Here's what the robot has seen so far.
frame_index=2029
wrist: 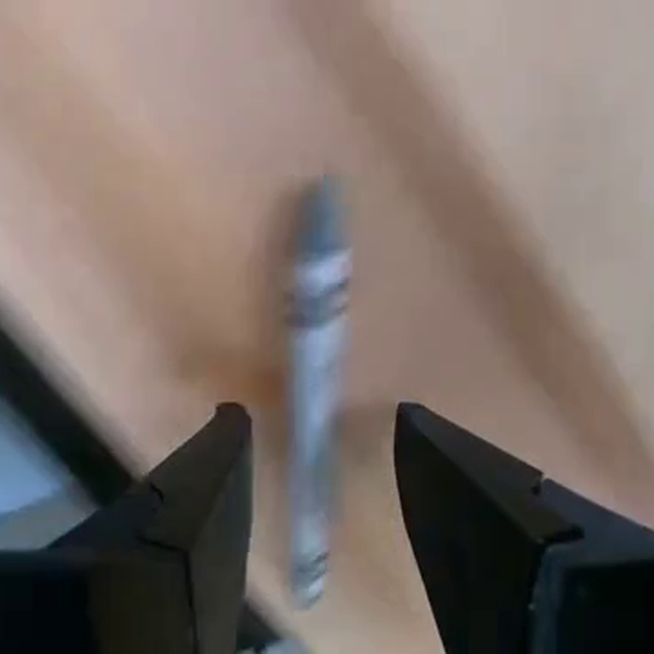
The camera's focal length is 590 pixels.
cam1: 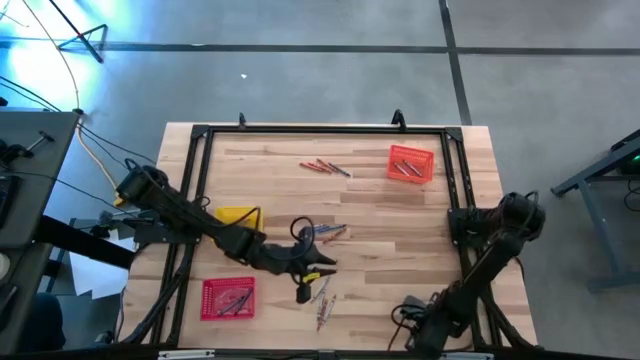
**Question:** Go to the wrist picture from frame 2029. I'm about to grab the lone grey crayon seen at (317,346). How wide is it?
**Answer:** 1.0 cm

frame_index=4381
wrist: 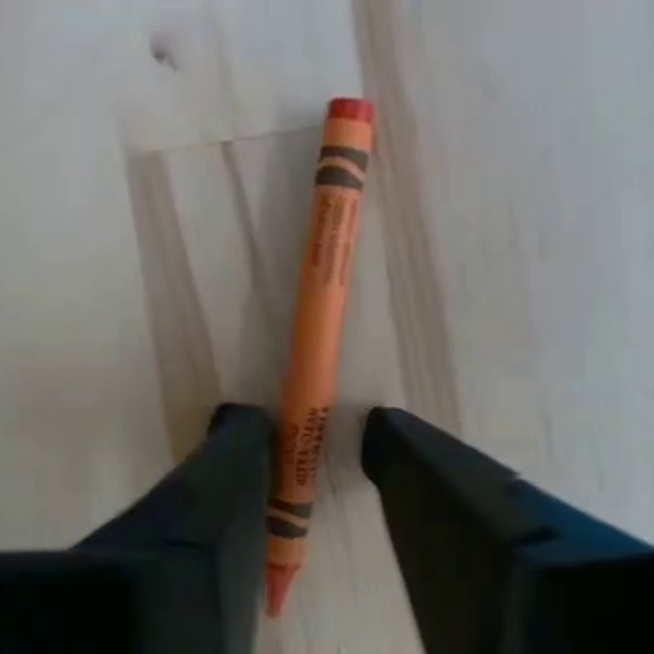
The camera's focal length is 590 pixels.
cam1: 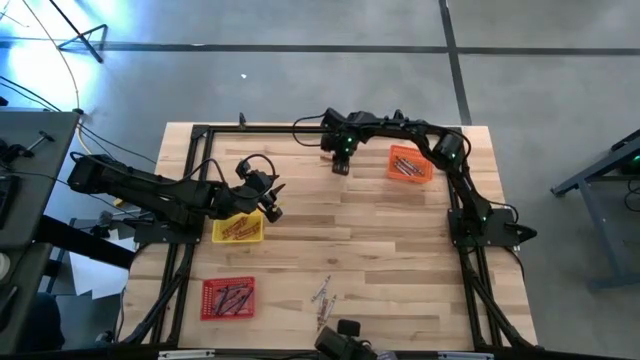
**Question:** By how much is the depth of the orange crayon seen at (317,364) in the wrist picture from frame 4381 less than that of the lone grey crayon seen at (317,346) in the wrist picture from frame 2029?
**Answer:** 3.1 cm

